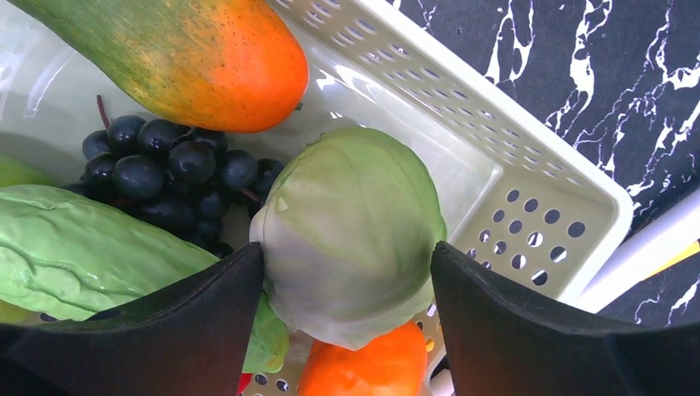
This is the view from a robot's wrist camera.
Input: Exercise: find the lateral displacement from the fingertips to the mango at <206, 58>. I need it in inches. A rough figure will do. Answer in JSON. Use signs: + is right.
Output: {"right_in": -2}
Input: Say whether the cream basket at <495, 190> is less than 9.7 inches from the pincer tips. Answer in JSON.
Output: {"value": true}
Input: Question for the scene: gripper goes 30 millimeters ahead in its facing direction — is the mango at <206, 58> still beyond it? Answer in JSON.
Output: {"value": true}
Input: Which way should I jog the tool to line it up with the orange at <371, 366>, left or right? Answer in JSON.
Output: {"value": "right"}
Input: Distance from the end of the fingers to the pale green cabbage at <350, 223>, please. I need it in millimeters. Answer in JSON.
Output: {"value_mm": 29}
